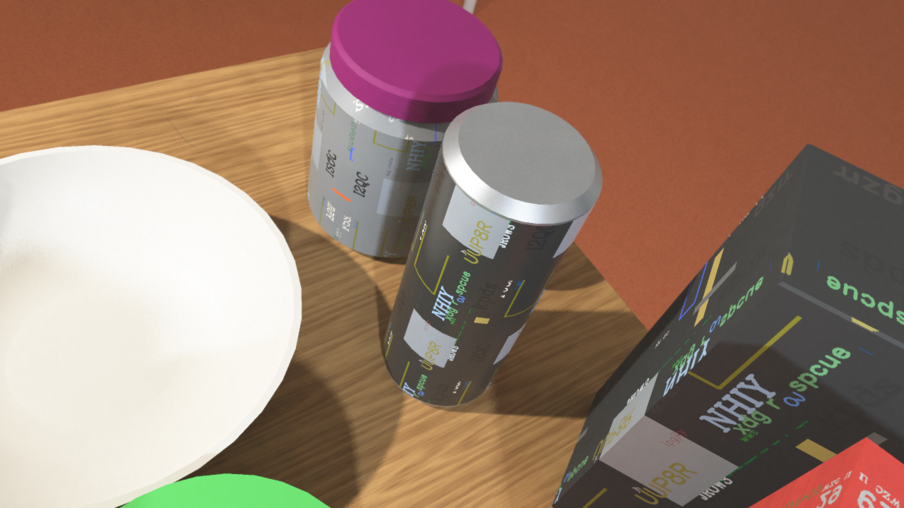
closer one (the jar at (392, 113), the spot at pixel (539, 383)) = the jar at (392, 113)
lens-to-spot at pixel (126, 458) distance = 26.2 cm
true distance the can at (486, 247) to the jar at (392, 113) = 8.6 cm
farther from lens, the spot at pixel (268, 391) or the spot at pixel (779, 106) = the spot at pixel (779, 106)
